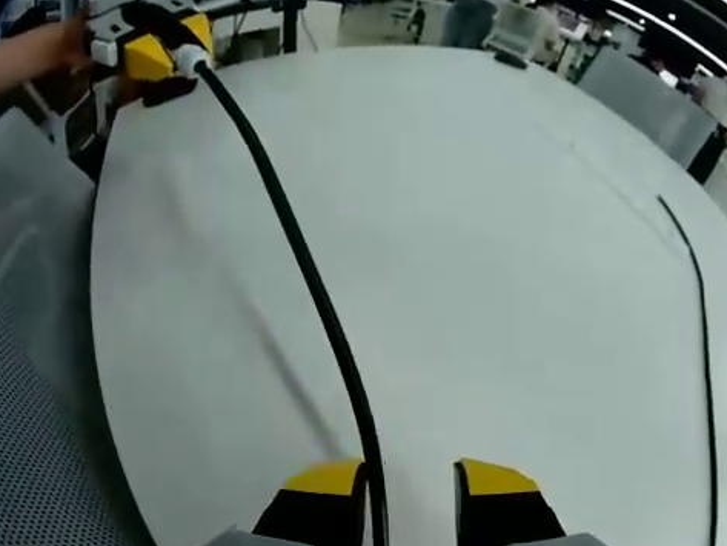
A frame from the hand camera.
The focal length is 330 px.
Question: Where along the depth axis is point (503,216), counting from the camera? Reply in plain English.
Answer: 0.261m from the camera.

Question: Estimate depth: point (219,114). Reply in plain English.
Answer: About 0.361m from the camera.

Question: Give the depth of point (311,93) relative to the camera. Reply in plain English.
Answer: It's 0.404m away.

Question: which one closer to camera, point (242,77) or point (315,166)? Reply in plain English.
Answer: Point (315,166) is closer to the camera.

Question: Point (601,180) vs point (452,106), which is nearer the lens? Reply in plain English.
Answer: Point (601,180) is in front.

